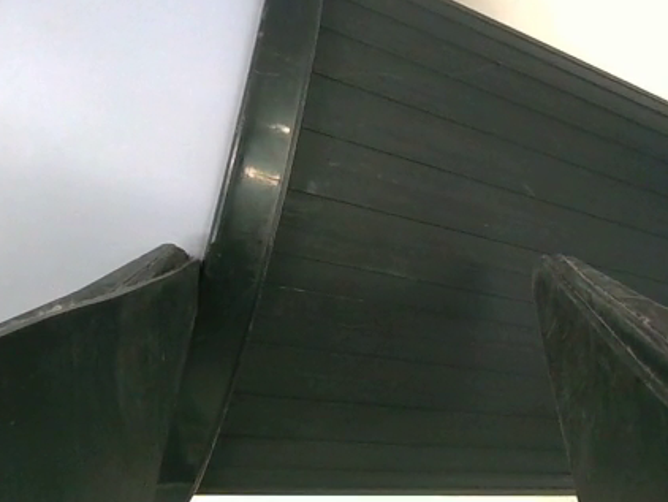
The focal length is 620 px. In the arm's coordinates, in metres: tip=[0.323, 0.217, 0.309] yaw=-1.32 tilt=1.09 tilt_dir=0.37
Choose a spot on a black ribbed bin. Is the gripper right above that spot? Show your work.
Black ribbed bin: at (466, 151)
Spot straight below the gripper: (398, 273)
Gap right in the image ≈ 0.020 m
Gap up in the image ≈ 0.041 m
Image right, in the arm's axes = (cos(yaw), sin(yaw)) = (cos(-1.32), sin(-1.32)) = (0.248, -0.969)
Image up, in the arm's axes = (-sin(yaw), cos(yaw)) = (0.969, 0.248)
Move = gap right × image right + gap up × image up = 0.020 × (0.248, -0.969) + 0.041 × (0.969, 0.248) = (0.045, -0.009) m
Goal = tip + move = (0.323, 0.217) + (0.045, -0.009) = (0.368, 0.208) m
Length of the move = √(0.045² + (-0.009)²) = 0.046 m
Lined up (within 0.02 m)? 0.046 ≥ 0.02, so no
